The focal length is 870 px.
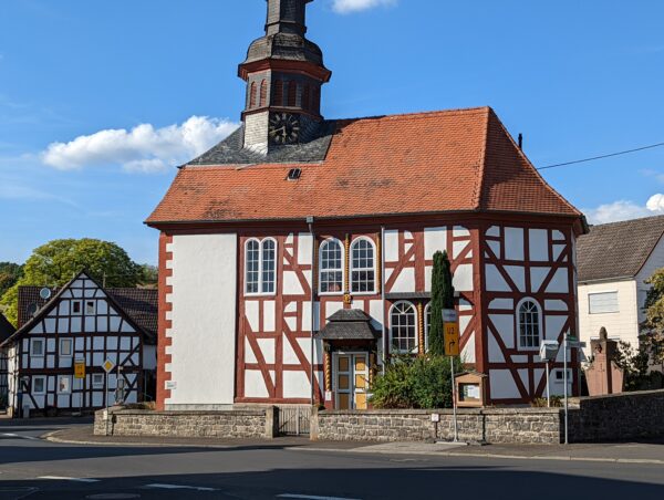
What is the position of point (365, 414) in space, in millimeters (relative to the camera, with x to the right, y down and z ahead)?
(895, 4356, 23141)

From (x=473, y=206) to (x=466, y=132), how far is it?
4.29 m

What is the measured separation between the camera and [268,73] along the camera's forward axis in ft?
112

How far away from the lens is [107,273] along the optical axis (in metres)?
72.6

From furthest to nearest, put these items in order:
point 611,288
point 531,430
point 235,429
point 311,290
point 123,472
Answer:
point 611,288
point 311,290
point 235,429
point 531,430
point 123,472

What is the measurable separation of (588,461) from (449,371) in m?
7.58

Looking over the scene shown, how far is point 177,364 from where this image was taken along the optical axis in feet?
100

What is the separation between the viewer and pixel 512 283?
2869 cm

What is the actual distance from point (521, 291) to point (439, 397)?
629cm

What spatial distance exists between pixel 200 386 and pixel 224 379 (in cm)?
87

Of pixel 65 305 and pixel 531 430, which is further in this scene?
pixel 65 305

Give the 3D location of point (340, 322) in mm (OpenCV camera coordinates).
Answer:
(277, 2422, 29172)

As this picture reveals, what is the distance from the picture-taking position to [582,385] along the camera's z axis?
32.8 metres

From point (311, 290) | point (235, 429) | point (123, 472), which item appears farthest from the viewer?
point (311, 290)

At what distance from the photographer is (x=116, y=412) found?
2766 cm

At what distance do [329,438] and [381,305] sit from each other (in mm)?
6706

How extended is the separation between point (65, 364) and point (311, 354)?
2301cm

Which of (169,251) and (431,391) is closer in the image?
(431,391)

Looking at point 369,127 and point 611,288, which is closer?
point 369,127

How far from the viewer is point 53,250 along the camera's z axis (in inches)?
2864

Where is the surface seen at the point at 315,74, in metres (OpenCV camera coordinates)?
(-0.64, -6.98, 34.72)

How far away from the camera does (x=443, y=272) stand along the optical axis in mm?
27734

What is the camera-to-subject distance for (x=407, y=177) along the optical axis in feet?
100
